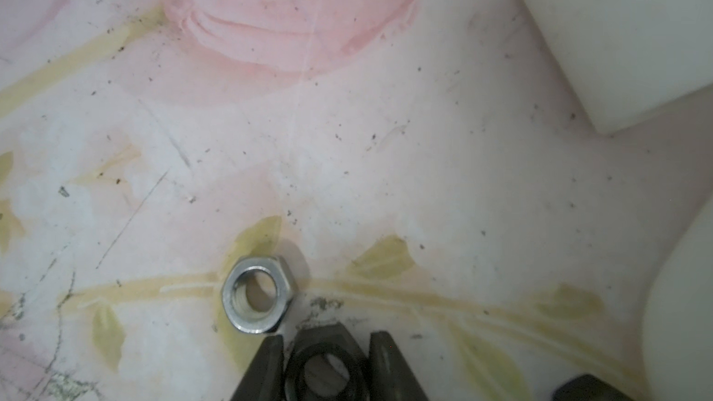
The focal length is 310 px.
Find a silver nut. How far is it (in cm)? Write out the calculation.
Pixel: (252, 320)
Endpoints: (221, 295), (293, 295)
Apparent span = 293 - 221 = 72 px
Physical span ≈ 2.3 cm
Depth = focal length * physical span / apparent span = 310 * 2.3 / 72 = 9.9 cm
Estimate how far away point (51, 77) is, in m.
0.132
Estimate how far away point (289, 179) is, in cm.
11.2
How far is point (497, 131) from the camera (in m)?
0.107
